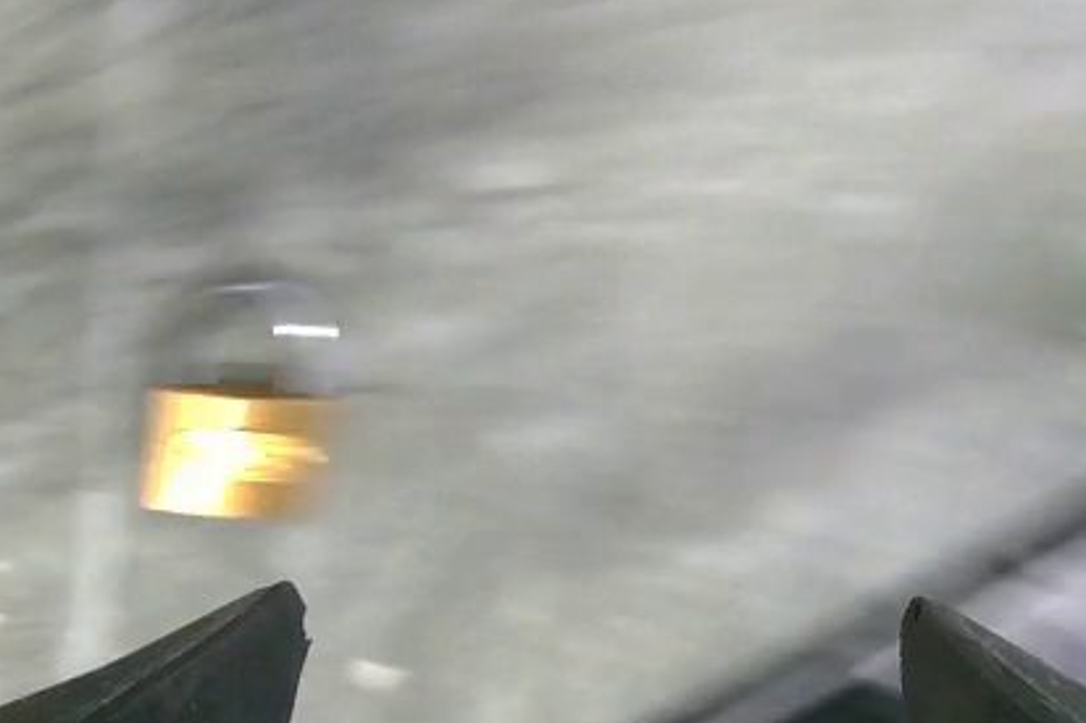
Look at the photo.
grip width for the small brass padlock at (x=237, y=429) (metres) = 0.045
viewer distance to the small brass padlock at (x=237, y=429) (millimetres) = 249
